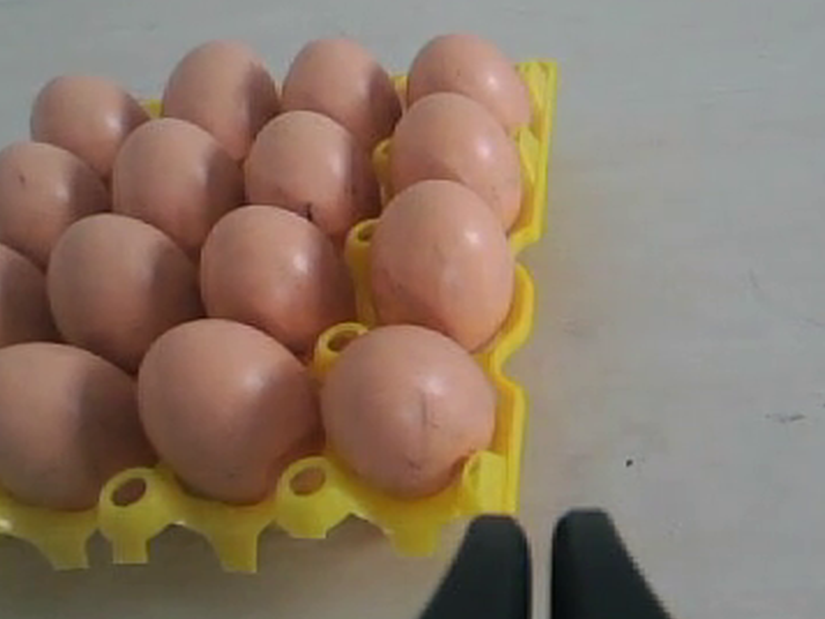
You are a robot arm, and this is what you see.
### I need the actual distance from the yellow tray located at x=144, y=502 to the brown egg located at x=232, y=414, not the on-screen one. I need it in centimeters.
3.1 cm

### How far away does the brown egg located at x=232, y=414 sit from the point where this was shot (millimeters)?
292 mm from the camera.

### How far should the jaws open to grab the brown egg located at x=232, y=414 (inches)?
About 1.6 in.

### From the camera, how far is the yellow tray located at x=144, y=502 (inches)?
Estimated at 11.5 in.

